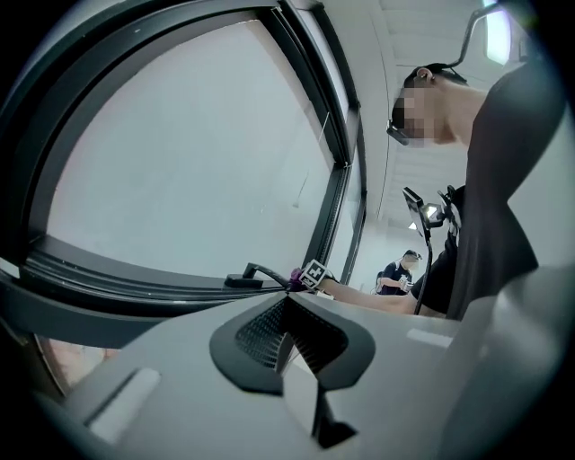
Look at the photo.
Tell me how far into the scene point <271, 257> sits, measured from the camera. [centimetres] 50.6
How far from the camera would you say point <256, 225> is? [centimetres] 41.6
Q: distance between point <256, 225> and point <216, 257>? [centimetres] 15.0
